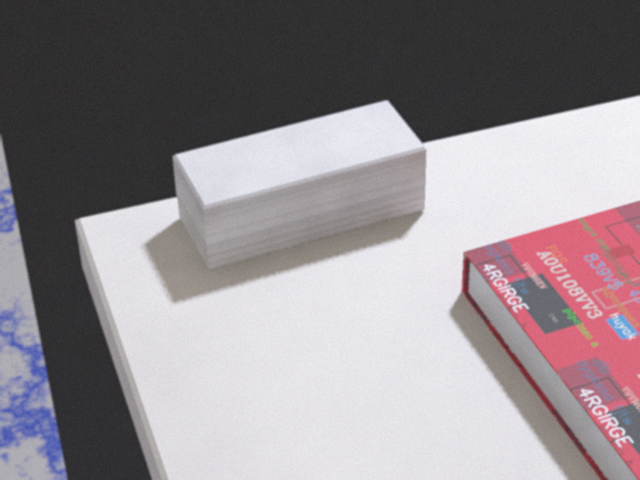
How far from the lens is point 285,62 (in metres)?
0.91

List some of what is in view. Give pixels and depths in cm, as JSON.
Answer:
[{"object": "block", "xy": [299, 183], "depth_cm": 59.3}]

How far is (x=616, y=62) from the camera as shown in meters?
1.00

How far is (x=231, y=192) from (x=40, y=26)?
0.30 metres

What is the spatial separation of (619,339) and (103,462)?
612mm

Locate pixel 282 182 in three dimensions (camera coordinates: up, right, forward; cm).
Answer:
(2.3, -1.5, 59.2)

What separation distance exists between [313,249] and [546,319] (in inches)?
4.38

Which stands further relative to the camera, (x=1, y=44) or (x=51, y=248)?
(x=51, y=248)

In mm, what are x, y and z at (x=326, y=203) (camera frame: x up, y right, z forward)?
(15, 3, 605)

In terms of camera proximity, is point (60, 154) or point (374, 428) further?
point (60, 154)

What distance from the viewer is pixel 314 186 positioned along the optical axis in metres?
0.60

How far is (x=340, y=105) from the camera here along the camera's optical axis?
0.95m

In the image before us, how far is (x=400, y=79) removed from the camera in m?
0.95

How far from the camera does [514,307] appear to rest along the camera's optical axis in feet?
1.81

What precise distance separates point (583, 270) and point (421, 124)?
423 mm

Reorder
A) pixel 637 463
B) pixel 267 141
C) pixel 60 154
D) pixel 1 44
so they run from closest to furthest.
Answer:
pixel 637 463, pixel 267 141, pixel 1 44, pixel 60 154

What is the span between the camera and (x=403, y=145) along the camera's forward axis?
2.000 ft

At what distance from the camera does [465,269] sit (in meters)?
0.58
